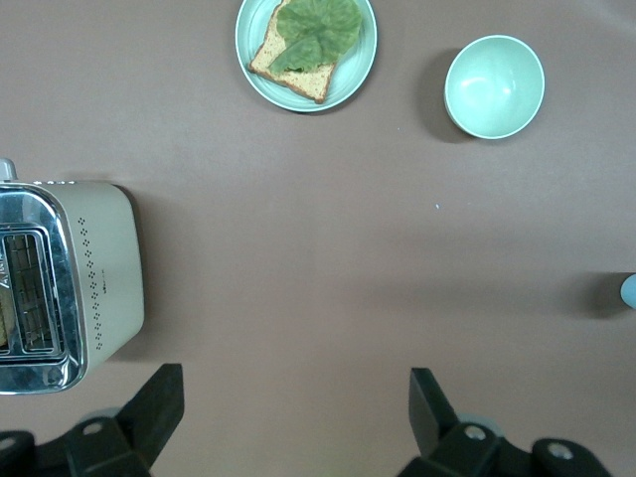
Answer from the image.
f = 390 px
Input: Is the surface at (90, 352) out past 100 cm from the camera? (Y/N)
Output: N.
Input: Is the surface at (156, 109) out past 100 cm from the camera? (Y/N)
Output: N.
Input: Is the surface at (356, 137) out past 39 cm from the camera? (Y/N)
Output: Y.
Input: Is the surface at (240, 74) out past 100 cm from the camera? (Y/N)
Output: N.
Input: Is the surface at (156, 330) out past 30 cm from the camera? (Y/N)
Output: Y.
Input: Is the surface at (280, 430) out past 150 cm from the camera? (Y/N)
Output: N.
